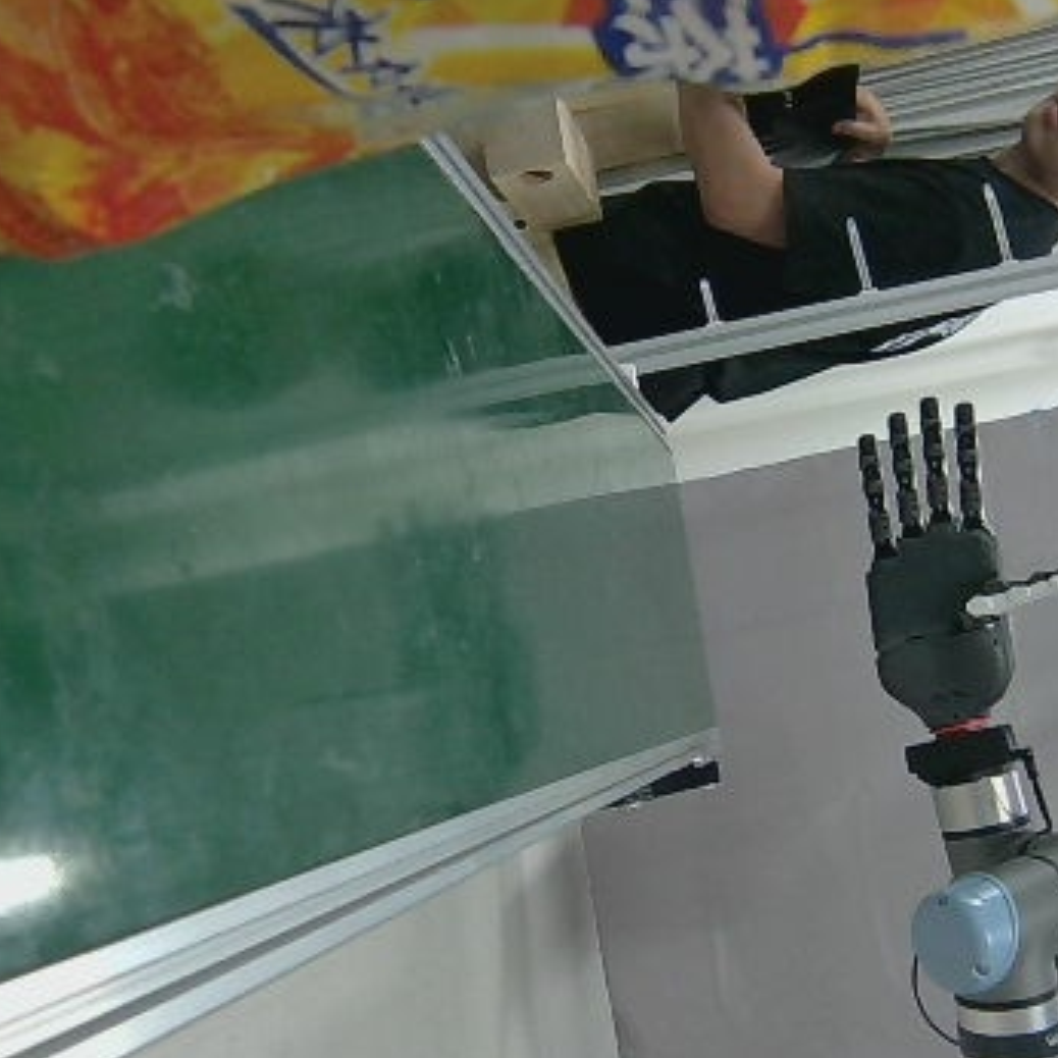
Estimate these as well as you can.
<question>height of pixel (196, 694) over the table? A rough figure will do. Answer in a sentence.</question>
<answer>It's 0.00 meters up.</answer>
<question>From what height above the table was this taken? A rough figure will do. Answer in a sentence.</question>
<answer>The camera is at 0.12 meters.</answer>
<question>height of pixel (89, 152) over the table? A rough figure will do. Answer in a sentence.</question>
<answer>It's 0.03 meters up.</answer>
